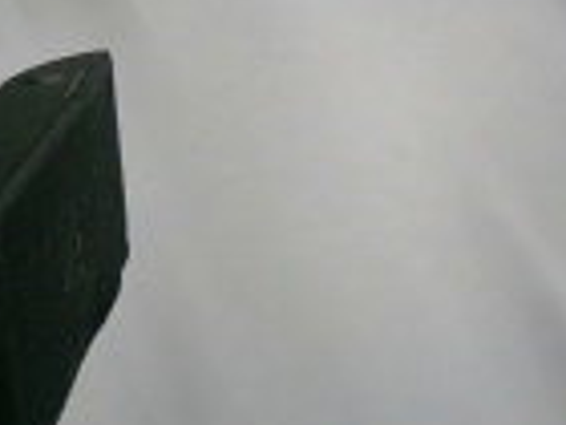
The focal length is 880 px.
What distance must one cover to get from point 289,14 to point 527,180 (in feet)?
0.240

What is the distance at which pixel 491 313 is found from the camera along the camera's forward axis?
0.546 ft

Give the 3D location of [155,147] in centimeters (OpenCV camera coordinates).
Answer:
(-3.0, -1.6, 20.9)

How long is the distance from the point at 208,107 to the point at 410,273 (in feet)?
0.215

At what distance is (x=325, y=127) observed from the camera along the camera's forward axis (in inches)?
7.67

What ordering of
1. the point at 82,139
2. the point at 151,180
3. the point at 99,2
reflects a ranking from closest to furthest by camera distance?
the point at 82,139 → the point at 151,180 → the point at 99,2

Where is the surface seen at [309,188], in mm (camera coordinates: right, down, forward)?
(6, -6, 190)

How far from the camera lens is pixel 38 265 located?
80mm

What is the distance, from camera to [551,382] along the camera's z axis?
0.518 ft

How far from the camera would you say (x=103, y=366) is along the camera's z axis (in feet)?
0.630

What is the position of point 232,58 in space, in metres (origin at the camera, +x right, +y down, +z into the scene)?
(-0.012, -0.037, 0.211)

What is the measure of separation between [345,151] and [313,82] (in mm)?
20

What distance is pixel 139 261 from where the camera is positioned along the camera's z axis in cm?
19.9

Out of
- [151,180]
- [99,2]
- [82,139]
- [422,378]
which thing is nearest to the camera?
[82,139]

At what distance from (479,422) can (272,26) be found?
4.11 inches

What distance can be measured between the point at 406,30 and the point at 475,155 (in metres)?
0.036

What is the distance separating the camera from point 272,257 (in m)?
0.187

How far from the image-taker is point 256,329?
182mm

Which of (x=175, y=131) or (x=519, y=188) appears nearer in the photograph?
(x=519, y=188)

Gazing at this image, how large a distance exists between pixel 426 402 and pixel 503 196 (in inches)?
1.69

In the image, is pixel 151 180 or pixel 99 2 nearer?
pixel 151 180

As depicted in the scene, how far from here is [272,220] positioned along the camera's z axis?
191 millimetres
